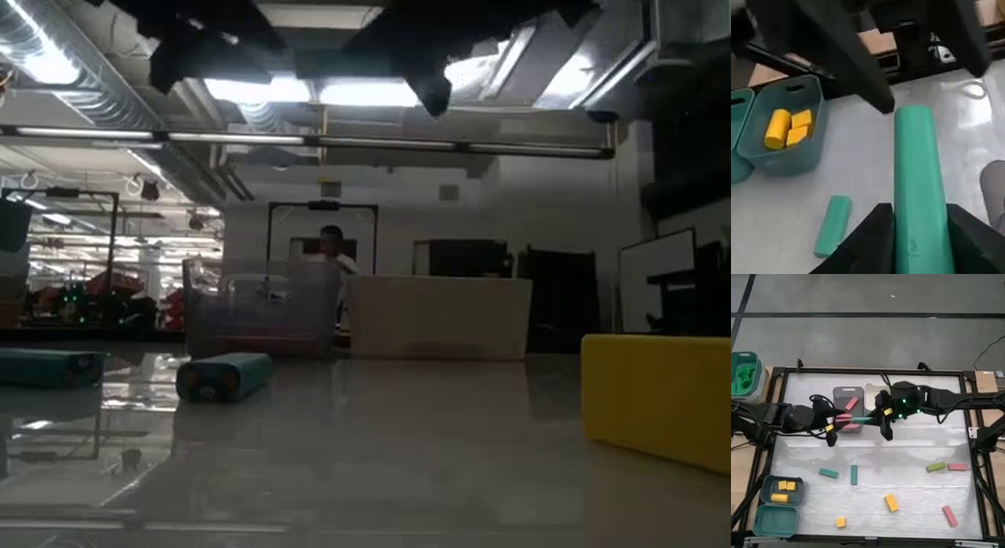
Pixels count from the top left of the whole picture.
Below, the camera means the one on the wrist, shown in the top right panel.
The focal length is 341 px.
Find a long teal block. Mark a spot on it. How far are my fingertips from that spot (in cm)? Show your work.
Where the fingertips would meet: at (913, 219), depth ≈ 10.9 cm
Long teal block: at (919, 200), depth ≈ 9.9 cm
Forward = object depth - fingertip depth = 9.9 - 10.9 = -1.0 cm
Right of the fingertips ≈ 0.1 cm
Down from the fingertips ≈ -0.7 cm
Distance = √(forward² + right² + down²) = √((-1.0)² + 0.1² + (-0.7)²) = 1.2 cm
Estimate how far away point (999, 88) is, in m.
0.484
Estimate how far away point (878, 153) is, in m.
0.471
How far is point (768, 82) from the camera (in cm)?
67.1
